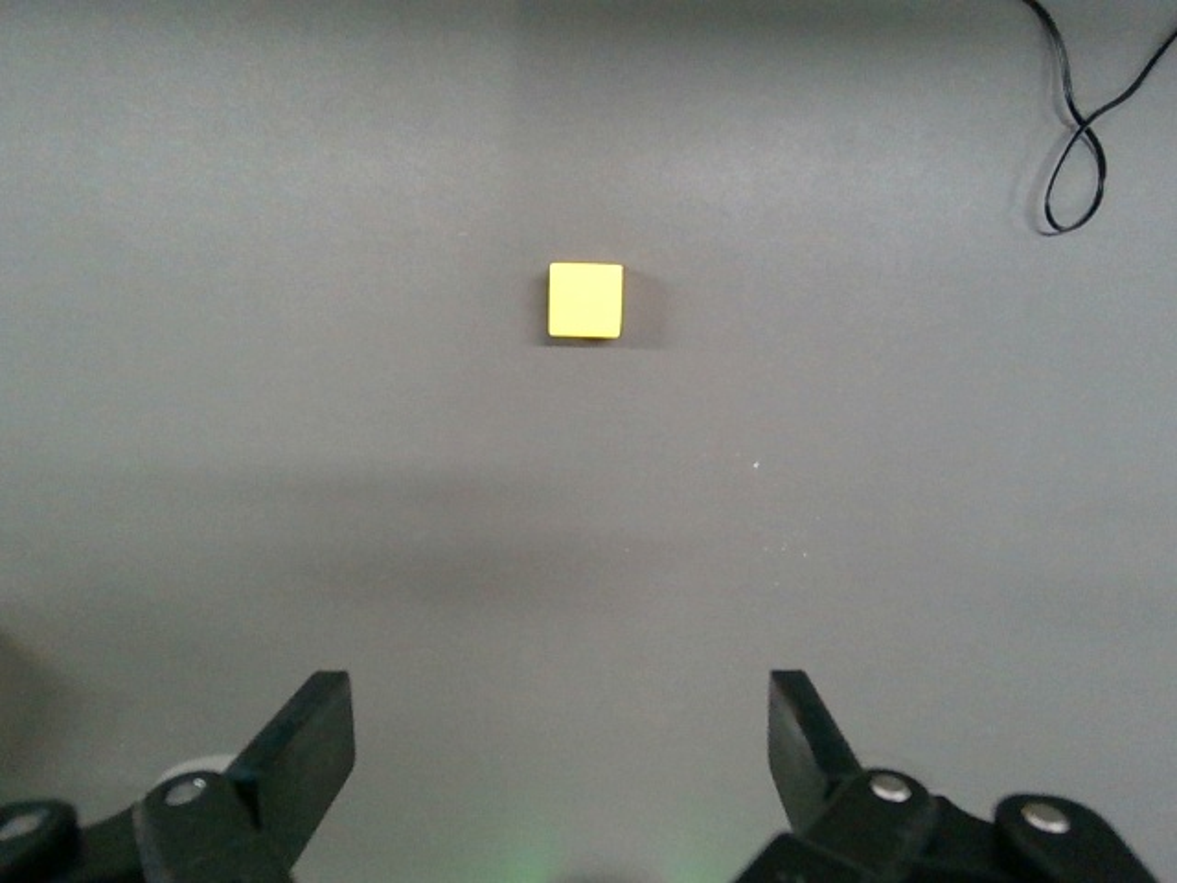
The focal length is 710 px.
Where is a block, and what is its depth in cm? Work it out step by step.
Location: (585, 300)
Edges: (547, 301), (626, 301)
Size in pixels = 626 - 547 = 79 px
True size: about 5.6 cm
Distance from the camera = focal length * true size / size in pixels = 710 * 5.6 / 79 = 50.3 cm
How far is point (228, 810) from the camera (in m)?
0.101
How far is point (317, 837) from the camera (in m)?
0.643
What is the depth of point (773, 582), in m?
0.574
